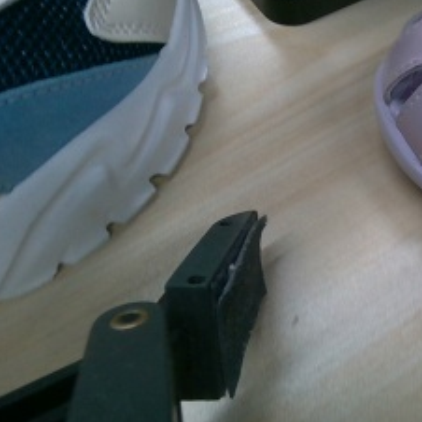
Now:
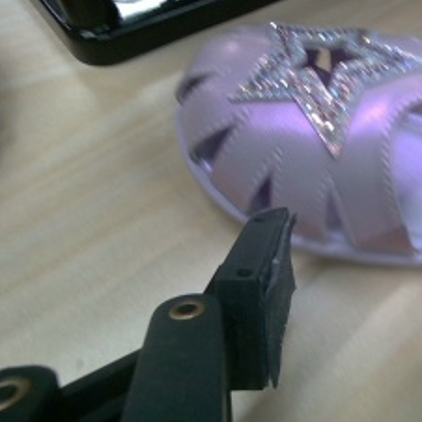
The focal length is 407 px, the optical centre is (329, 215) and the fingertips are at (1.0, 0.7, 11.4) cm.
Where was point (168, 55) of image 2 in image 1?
[355, 15]
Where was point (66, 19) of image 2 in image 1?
out of view
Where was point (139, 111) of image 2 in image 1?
[330, 69]
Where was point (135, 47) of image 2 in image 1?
[324, 6]
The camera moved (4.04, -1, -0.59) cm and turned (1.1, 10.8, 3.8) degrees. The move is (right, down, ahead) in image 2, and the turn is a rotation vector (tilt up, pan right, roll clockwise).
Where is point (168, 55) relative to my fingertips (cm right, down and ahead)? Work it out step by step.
Same point in image 1: (355, 15)
Lens distortion: small
Corrected for the turn = (355, 15) rotated by (-1.1, -10.8, -3.8) degrees = (265, 24)
Shift in x = 265 - 168 = 97 px
Pixels from centre = 265 - 329 = -64 px
Depth = (focal length * move right - pixels from centre * move ahead) / shift = (407 * 4.04 - (-64) * (-0.59)) / 97 = (1644.28 - 37.76) / 97 = 1606.52 / 97 = 16.6 cm
Right of the camera = (x - centre x) * depth / focal length = (168 - 329) * 16.6 / 407 = -6.6 cm
Down from the camera = (y - centre y) * depth / focal length = (55 - 215) * 16.6 / 407 = -6.5 cm
Offset = (right, down, depth) - fingertips = (-6.6, -6.5, 16.6) - (1.0, 0.7, 11.4) = (-7.6, -7.2, 5.2) cm
Between the fingers? no
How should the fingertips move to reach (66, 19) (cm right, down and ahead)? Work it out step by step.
Same point in image 1: out of view, so can't triangulate
Estimated depth ~ 14.6 cm
Right of the camera ~ -9.6 cm
Down from the camera ~ -7.1 cm
Offset = (right, down, depth) - fingertips = (-9.6, -7.1, 14.6) - (1.0, 0.7, 11.4) = (-10.6, -7.8, 3.2) cm
Between the fingers? no
